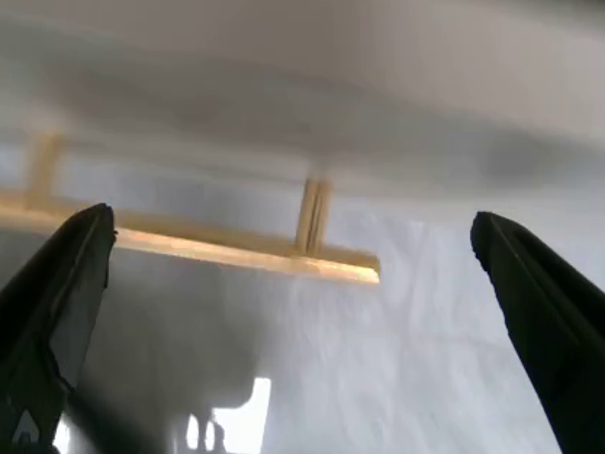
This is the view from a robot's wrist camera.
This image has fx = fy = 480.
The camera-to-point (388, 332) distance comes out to 60.9 centimeters.
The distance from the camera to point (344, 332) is 59.6 centimeters.
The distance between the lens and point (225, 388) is 57.7 centimeters.
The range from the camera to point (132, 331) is 54.6 centimeters.
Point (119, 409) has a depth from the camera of 55.8 centimeters.
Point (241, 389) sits 58.0 centimeters from the camera.
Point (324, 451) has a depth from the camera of 60.2 centimeters.
